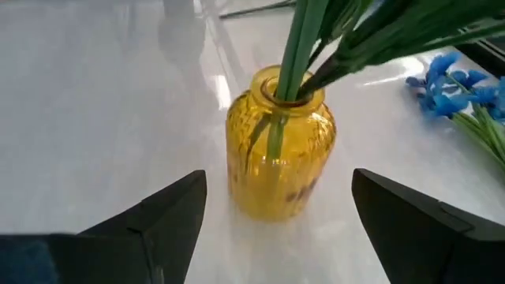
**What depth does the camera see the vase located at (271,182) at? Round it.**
5 inches

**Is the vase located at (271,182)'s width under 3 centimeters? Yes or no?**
No

